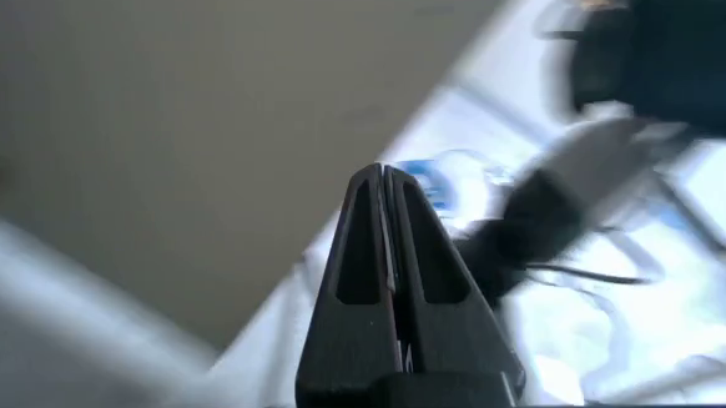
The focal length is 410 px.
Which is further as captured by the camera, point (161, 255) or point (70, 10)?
point (161, 255)

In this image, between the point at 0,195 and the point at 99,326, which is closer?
the point at 0,195

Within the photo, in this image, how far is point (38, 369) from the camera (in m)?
0.585

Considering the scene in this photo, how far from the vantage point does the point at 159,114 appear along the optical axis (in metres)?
0.436

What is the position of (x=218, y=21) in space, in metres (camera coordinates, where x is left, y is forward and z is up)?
(0.134, 0.371, 0.170)

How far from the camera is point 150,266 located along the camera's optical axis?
643 mm

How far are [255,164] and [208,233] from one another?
168 mm

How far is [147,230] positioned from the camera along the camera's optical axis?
0.577 metres

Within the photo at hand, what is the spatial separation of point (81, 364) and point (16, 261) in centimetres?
20.7

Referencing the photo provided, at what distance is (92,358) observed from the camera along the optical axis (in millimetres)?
637

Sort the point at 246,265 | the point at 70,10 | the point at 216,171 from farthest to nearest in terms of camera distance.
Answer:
the point at 246,265 > the point at 216,171 > the point at 70,10

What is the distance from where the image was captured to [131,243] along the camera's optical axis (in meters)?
0.597

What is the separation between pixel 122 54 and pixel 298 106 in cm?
17.7

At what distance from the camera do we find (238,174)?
0.500 m

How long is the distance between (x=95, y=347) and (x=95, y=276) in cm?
11.5

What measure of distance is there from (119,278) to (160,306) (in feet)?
0.329

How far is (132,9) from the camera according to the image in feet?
1.180

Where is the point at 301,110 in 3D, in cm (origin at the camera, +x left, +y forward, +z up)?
(6.7, 43.8, 10.2)

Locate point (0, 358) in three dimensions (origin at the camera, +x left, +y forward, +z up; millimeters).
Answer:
(522, 567, -223)

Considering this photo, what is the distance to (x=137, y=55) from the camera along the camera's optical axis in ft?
1.276

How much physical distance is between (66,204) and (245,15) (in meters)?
0.365

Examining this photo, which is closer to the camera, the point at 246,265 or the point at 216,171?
the point at 216,171

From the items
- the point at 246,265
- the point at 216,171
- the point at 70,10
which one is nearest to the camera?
the point at 70,10
